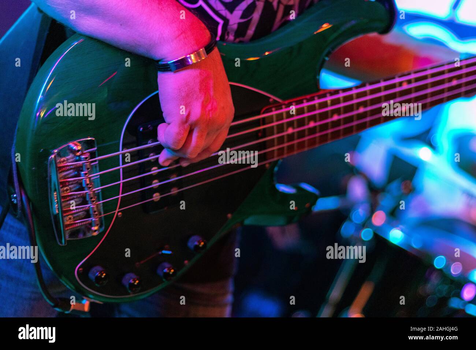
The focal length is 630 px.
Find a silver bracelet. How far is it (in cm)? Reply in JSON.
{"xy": [187, 58], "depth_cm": 60.1}
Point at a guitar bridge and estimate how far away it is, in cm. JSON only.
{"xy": [74, 191], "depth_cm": 61.7}
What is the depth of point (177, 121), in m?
0.611
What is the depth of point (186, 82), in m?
0.607
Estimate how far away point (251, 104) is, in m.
0.716
